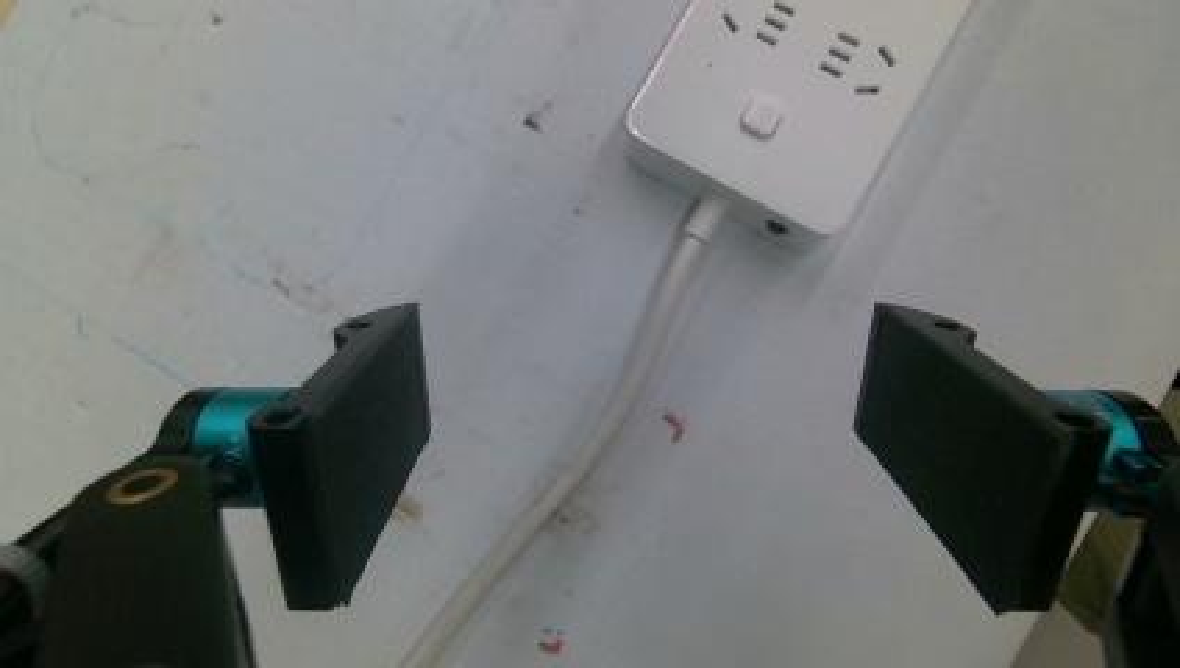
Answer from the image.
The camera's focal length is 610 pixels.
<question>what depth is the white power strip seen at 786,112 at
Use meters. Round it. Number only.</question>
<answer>0.21</answer>
